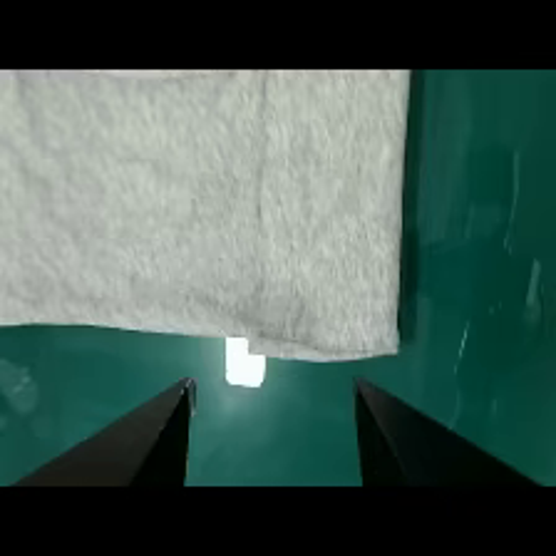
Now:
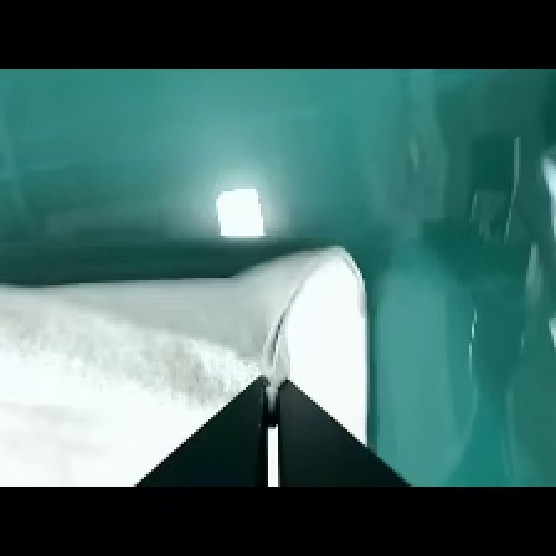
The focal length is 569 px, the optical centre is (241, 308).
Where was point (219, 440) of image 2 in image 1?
on the gripper
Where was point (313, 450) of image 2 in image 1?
on the gripper
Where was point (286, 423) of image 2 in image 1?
on the gripper
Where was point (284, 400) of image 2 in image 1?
on the gripper
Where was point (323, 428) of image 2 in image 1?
on the gripper
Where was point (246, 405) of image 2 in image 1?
on the gripper
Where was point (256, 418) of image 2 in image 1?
on the gripper
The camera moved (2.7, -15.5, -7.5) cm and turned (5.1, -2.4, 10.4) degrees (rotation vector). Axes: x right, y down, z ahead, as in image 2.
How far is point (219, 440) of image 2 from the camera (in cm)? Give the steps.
Same point in image 1: it moves with the camera, so can't triangulate
Estimated depth ≈ 12.3 cm
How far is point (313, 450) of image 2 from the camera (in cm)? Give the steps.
Same point in image 1: it moves with the camera, so can't triangulate
Estimated depth ≈ 12.1 cm
